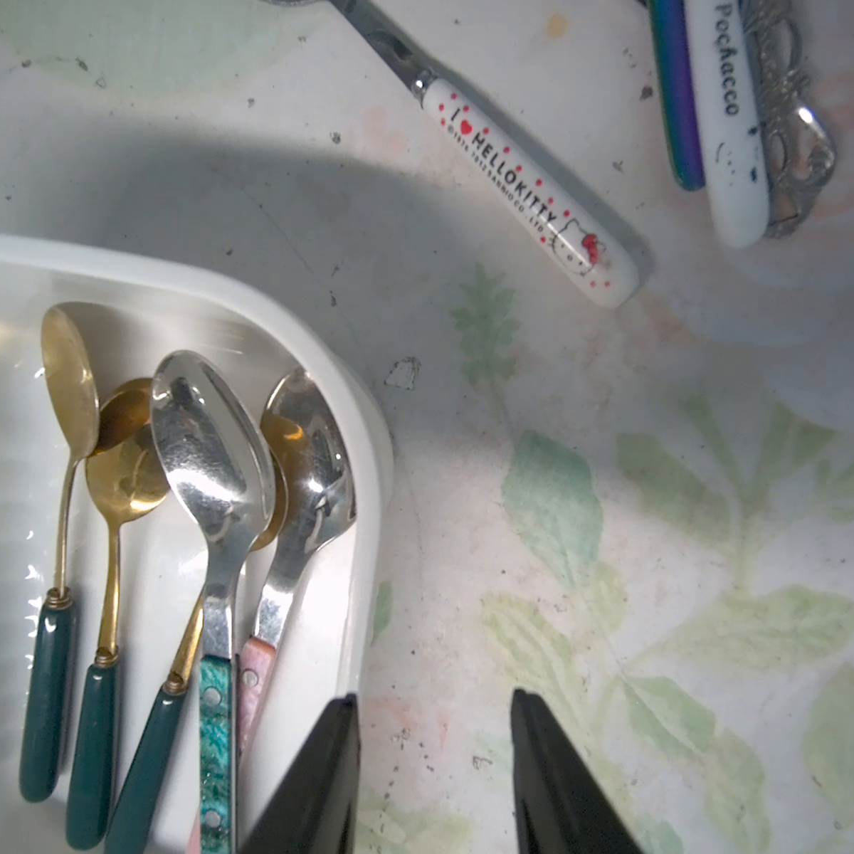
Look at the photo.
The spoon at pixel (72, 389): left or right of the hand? I'm going with left.
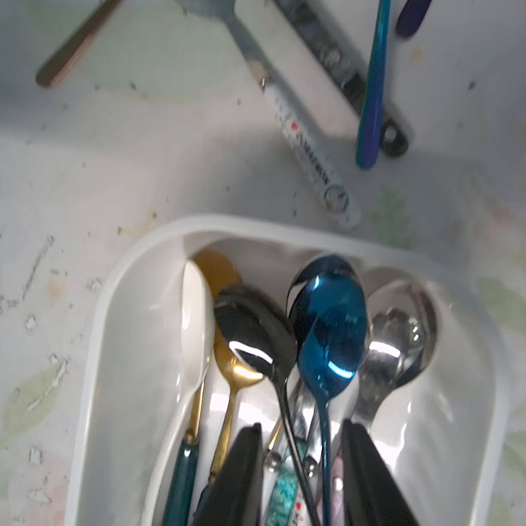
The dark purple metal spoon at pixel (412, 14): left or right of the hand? I'm going with right.
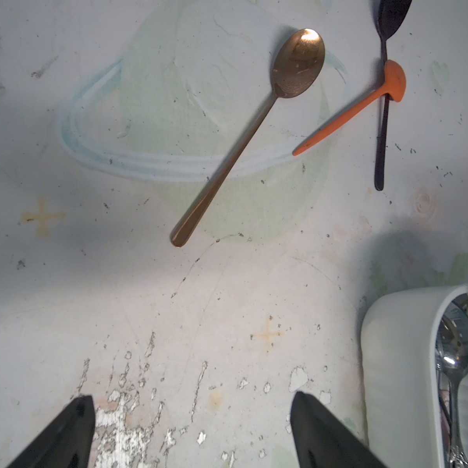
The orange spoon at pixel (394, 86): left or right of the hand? I'm going with right.
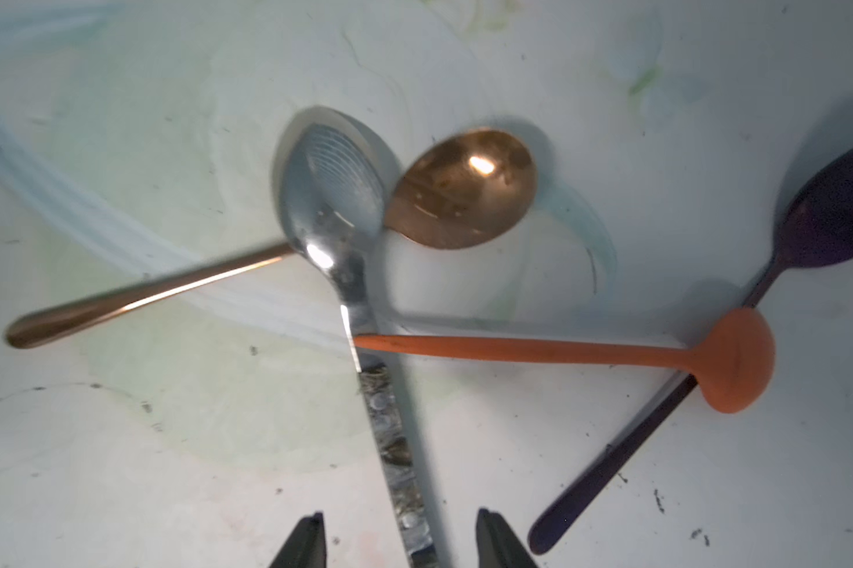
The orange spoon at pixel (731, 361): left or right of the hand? I'm going with right.
